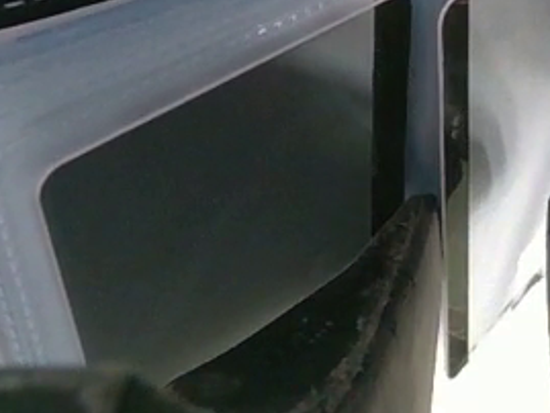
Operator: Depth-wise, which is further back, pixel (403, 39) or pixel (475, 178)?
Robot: Between pixel (403, 39) and pixel (475, 178), the object deeper in the scene is pixel (475, 178).
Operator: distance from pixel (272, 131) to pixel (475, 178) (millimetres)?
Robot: The estimated distance from pixel (475, 178) to pixel (272, 131) is 50 mm.
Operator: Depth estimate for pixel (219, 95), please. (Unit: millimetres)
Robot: From the lens, pixel (219, 95) is about 107 mm away.
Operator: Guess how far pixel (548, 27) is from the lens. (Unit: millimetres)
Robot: The range from the camera to pixel (548, 27) is 143 mm.
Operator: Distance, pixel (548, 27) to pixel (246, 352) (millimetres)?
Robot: As the crow flies, pixel (548, 27) to pixel (246, 352) is 85 mm.
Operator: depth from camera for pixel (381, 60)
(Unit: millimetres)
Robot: Relative to the camera, pixel (381, 60) sits at a depth of 122 mm.
